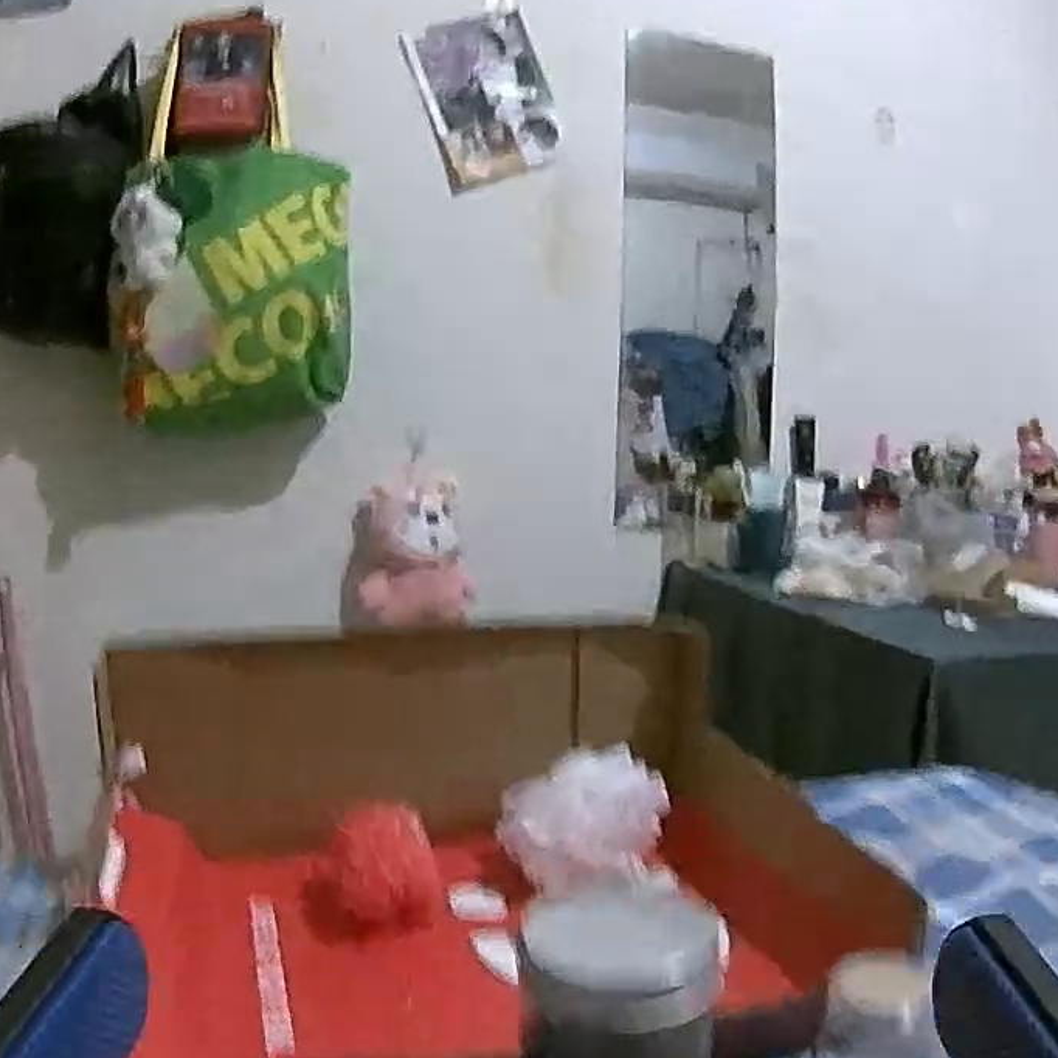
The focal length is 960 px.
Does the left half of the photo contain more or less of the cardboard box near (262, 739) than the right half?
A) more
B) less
A

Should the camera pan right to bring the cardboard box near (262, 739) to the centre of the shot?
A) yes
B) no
B

